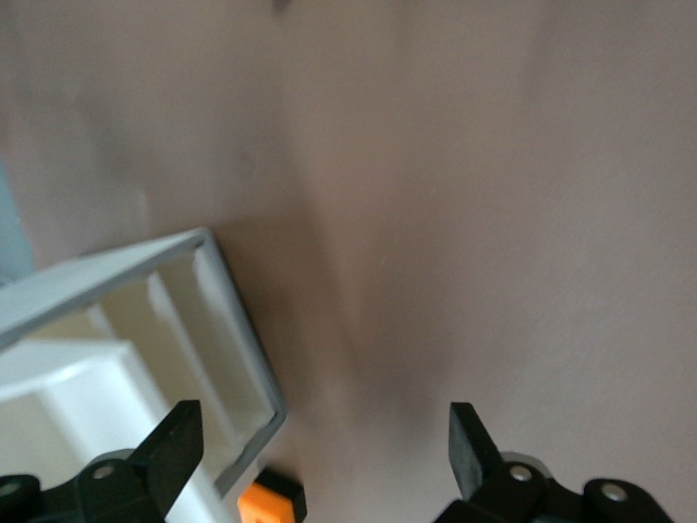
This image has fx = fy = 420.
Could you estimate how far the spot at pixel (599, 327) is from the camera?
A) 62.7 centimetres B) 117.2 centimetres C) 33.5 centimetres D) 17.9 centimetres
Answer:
C)
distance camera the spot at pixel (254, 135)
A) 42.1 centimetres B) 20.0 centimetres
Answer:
A)
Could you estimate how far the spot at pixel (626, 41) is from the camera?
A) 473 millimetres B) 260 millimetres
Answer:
B)
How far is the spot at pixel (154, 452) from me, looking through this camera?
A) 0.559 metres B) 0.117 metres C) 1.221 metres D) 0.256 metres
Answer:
B)
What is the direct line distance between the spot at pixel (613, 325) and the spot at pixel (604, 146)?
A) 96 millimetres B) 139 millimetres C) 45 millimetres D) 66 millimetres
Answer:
B)
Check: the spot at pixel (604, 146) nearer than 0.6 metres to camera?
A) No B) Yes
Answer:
B)
